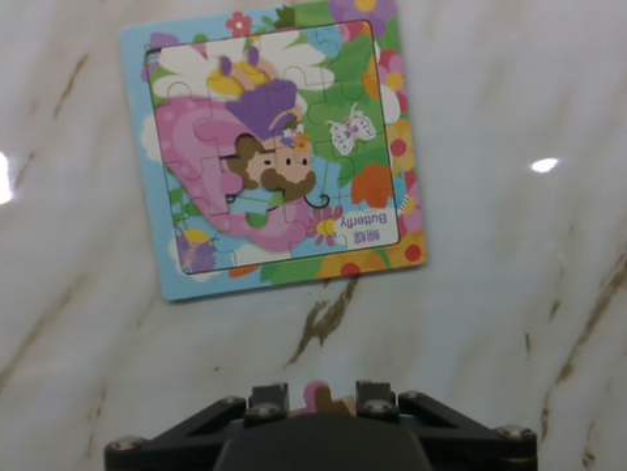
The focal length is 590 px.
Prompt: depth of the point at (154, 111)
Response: 32.0 centimeters

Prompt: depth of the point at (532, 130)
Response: 32.2 centimeters

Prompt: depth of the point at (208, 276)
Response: 32.8 centimeters

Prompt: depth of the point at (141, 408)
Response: 33.8 centimeters

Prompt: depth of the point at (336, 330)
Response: 33.3 centimeters

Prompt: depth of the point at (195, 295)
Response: 32.9 centimeters

